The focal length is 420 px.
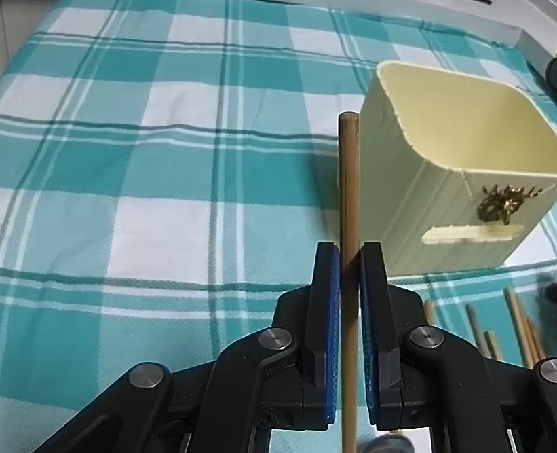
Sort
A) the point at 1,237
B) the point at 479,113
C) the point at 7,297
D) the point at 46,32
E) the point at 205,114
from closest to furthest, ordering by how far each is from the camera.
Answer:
the point at 7,297 < the point at 1,237 < the point at 479,113 < the point at 205,114 < the point at 46,32

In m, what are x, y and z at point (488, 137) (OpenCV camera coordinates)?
(0.204, -0.083, 0.367)

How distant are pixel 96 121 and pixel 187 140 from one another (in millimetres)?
99

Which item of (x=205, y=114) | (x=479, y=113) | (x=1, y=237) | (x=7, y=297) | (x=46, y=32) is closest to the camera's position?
(x=7, y=297)

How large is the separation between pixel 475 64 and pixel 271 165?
468 millimetres

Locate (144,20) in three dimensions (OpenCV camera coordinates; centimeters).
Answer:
(-19.9, -27.7, 52.0)

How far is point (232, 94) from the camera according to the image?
447 mm

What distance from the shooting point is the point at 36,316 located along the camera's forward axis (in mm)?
259

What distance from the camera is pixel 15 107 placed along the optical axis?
14.74 inches

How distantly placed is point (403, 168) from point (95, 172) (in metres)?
0.258

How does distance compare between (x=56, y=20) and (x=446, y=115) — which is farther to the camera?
(x=56, y=20)

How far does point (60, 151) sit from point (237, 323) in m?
0.228

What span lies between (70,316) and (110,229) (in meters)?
0.079

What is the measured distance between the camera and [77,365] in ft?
0.808

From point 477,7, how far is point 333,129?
532mm

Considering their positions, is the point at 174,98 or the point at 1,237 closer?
the point at 1,237

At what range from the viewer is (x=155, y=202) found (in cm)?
34.1

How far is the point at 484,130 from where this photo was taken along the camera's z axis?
1.194 ft

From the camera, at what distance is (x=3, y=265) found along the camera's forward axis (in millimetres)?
274

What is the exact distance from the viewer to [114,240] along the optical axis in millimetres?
311

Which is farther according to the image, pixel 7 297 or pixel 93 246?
pixel 93 246

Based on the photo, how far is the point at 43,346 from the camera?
0.812 feet

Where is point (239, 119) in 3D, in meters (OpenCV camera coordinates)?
(-0.042, -0.108, 0.422)
